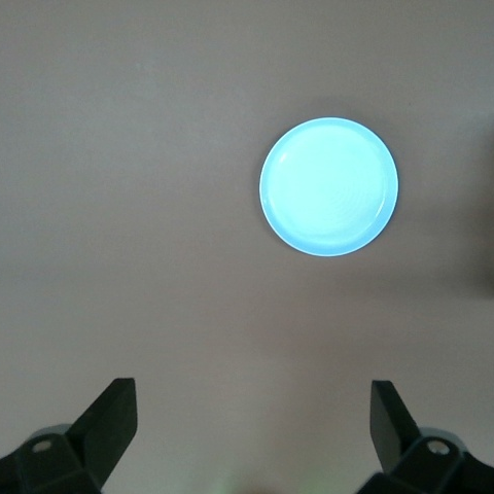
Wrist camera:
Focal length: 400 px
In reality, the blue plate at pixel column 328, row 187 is 18.4 cm wide.
